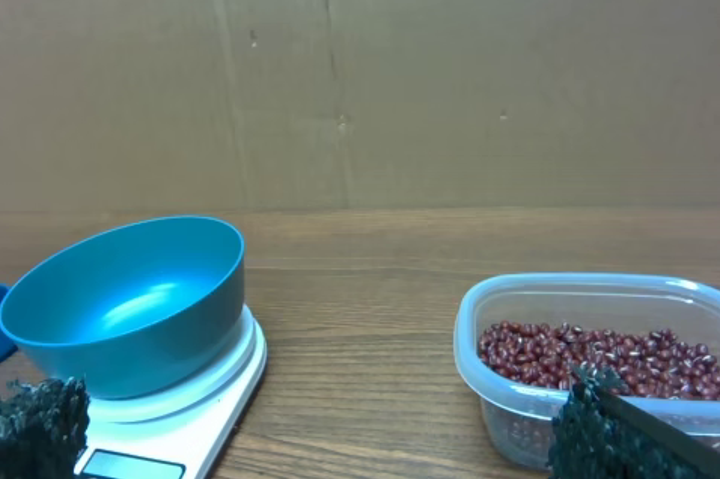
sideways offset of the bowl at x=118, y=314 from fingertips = left 17 cm
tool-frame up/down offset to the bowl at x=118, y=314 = down 16 cm
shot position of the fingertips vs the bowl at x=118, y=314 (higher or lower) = lower
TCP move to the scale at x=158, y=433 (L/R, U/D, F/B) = left 11 cm, down 18 cm, forward 15 cm
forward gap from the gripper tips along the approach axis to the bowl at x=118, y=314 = 26 cm
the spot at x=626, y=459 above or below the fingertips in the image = below
